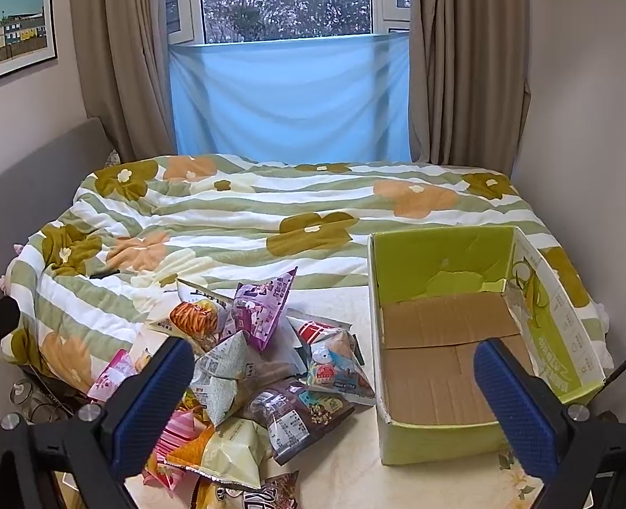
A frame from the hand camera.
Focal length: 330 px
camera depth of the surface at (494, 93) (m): 1.25
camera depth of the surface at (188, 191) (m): 1.27
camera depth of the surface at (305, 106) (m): 1.58
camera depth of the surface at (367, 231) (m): 1.02
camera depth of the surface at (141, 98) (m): 1.37
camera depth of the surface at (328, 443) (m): 0.36
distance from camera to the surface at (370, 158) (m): 1.71
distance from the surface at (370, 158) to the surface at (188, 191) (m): 0.97
